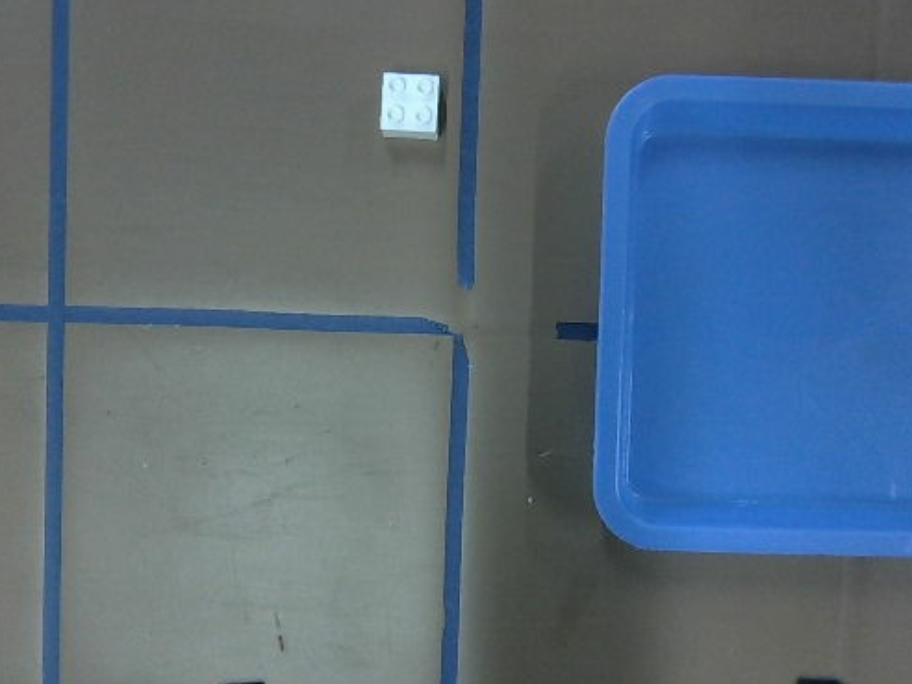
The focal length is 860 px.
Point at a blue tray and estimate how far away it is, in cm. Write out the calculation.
Position in the image: (827, 304)
Endpoints: (824, 553), (836, 82)
Size in pixels = sqrt((836 - 824)^2 + (553 - 82)^2) = 471 px
True size ≈ 26.4 cm
Depth = focal length * true size / size in pixels = 860 * 26.4 / 471 = 48.2 cm
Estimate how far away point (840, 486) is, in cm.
51.7
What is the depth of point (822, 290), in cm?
51.1
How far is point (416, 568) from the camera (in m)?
0.521
